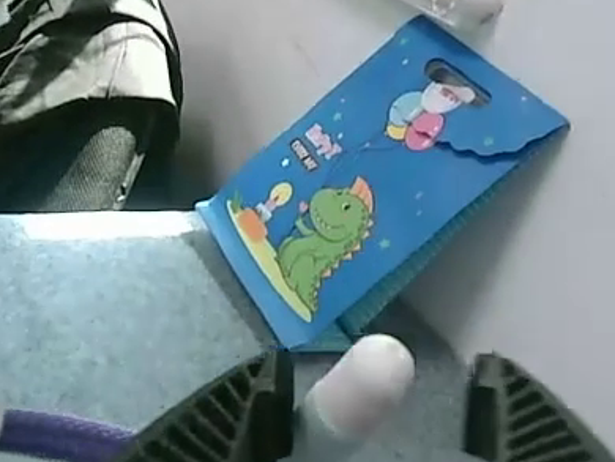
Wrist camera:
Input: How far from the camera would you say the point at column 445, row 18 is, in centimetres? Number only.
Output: 54.6
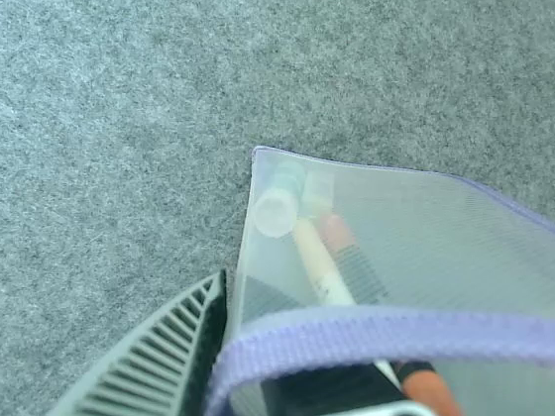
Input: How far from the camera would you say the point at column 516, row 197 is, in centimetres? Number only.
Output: 32.4
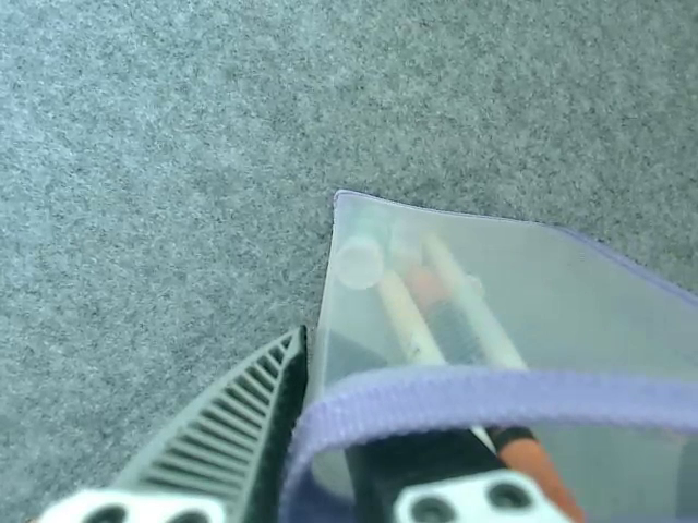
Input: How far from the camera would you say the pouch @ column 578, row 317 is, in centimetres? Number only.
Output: 28.1
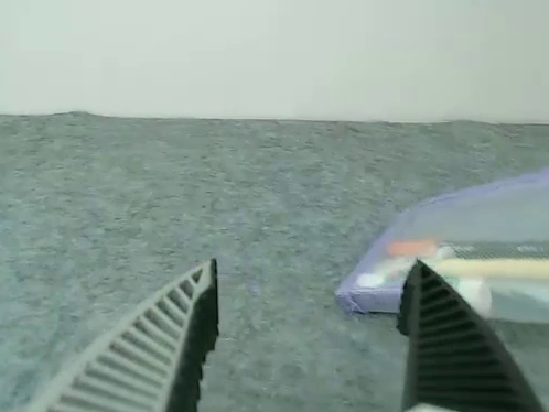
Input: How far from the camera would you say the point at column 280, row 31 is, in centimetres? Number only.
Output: 47.0
